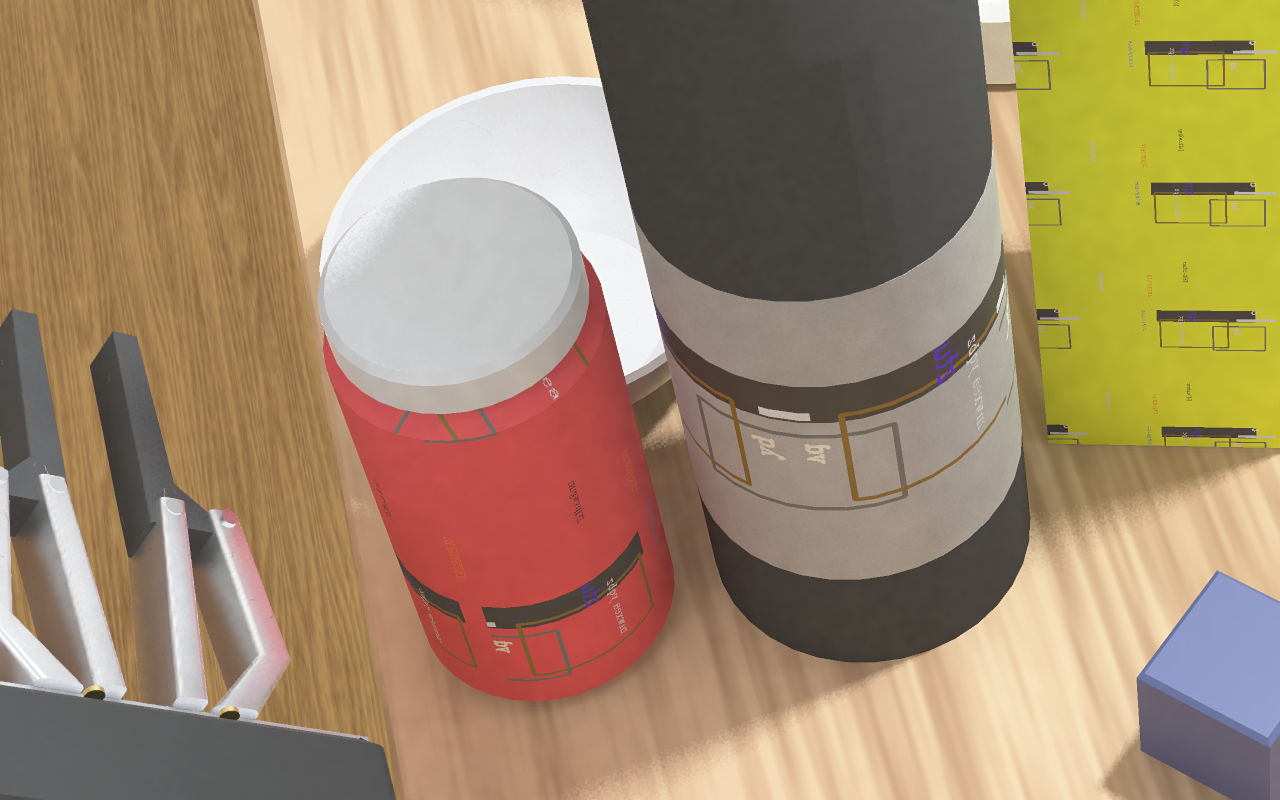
### does the spot at pixel (558, 332) exceed 40 centimetres in distance from the camera
Answer yes or no.
yes

### How distant is the jar located at (498, 436) from the spot at pixel (1190, 387)? Measure in centimeters.
20.6

### Which one is deeper in the image, the spot at pixel (114, 287) or the spot at pixel (234, 796)?
spot at pixel (114, 287)

### Find the depth of the jar located at (498, 436). Measure in centimeters.
78.0

### hey which is further back, the spot at pixel (1190, 387) or the spot at pixel (180, 617)
spot at pixel (1190, 387)

### Say the depth of the spot at pixel (1141, 349). Measure in centimeters.
86.5

### is the spot at pixel (1070, 139) closer than 40 centimetres to the camera
Answer yes or no.
no

### Distance between the spot at pixel (234, 796) and the spot at pixel (558, 332) please
Measure in centimeters.
13.7

